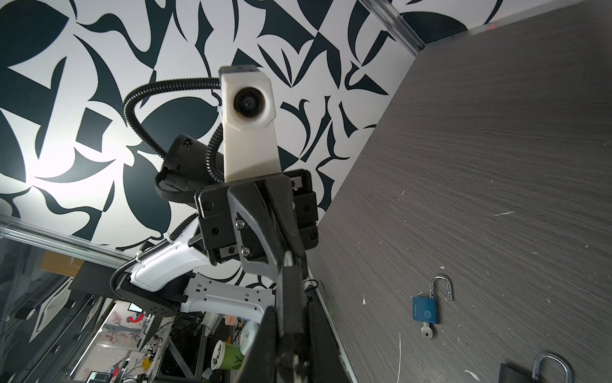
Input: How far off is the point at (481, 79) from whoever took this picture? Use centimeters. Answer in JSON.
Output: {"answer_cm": 43.8}
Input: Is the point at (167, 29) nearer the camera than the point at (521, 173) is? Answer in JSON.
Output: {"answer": false}
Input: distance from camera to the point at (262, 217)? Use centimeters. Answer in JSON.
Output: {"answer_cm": 13.4}
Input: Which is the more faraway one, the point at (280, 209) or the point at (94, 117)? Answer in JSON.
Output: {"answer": "point at (94, 117)"}
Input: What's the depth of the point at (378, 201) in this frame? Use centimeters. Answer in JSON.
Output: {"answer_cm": 55.4}
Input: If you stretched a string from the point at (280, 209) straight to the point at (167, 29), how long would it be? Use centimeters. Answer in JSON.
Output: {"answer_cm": 65.5}
